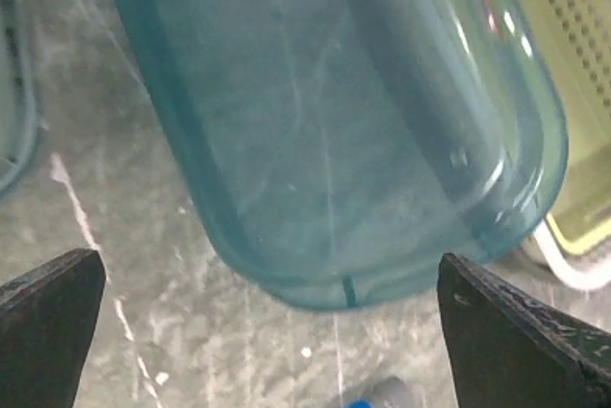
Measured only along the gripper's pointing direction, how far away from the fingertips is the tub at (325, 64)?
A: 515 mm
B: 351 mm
B
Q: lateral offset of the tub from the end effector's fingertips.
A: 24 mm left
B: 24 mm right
B
